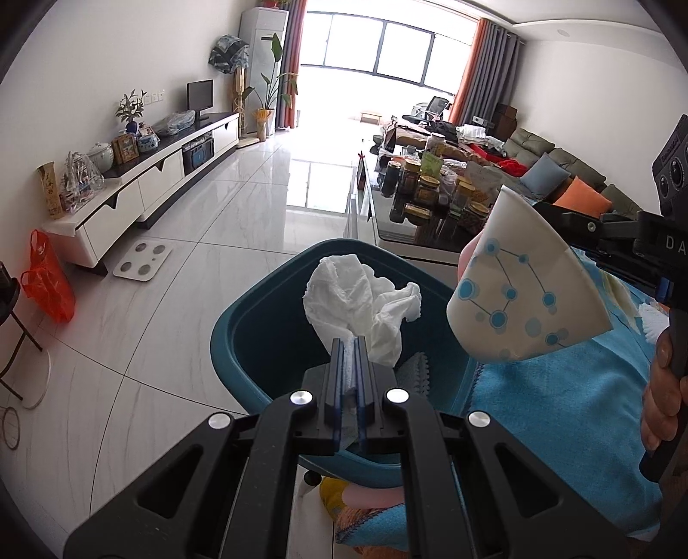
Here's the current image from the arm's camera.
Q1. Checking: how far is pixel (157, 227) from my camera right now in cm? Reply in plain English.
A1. Approximately 128 centimetres.

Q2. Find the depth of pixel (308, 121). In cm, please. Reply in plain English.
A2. I'd say 357 centimetres.

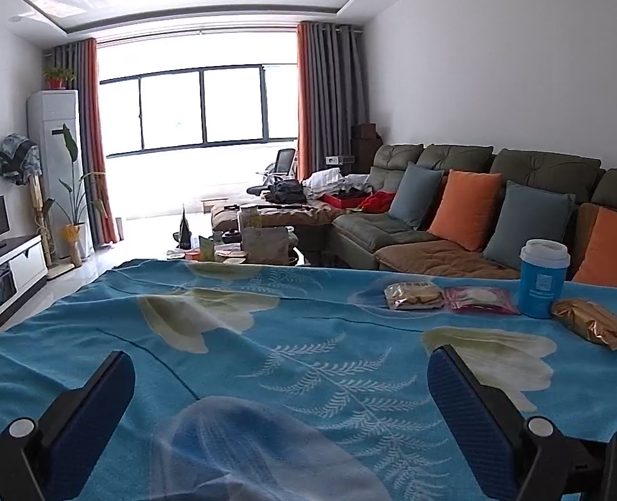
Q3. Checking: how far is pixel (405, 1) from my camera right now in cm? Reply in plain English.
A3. Approximately 269 centimetres.

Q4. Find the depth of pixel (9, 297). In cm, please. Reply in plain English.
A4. I'd say 181 centimetres.

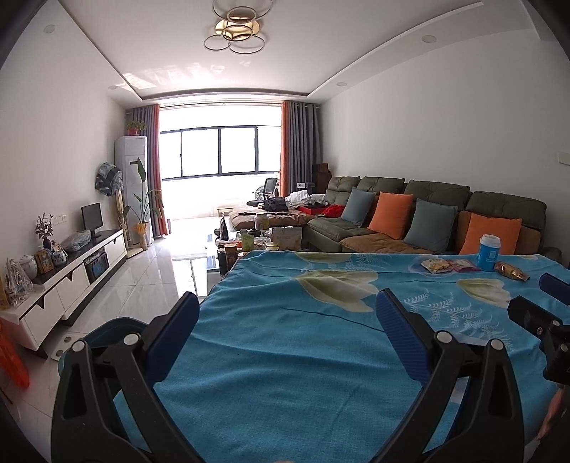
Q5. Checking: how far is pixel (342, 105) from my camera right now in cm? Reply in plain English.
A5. Approximately 313 centimetres.

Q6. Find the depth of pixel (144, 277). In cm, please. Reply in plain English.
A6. I'd say 192 centimetres.

